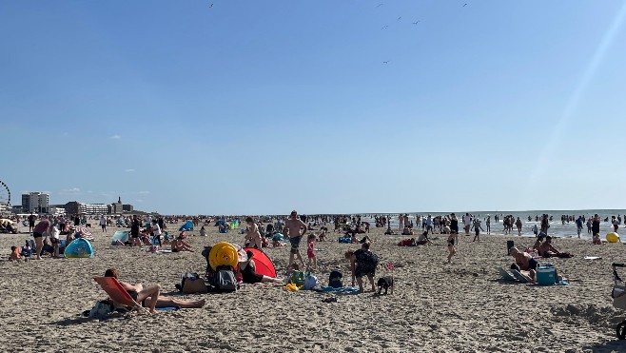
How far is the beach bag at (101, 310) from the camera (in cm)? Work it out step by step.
Endpoints: (89, 310), (114, 310)
Physical size ~ 32.7 cm
Size in pixels = 114 - 89 = 25 px
Focal length ~ 540 px
Depth = focal length * physical size / size in pixels = 540 * 32.7 / 25 = 706.3 cm
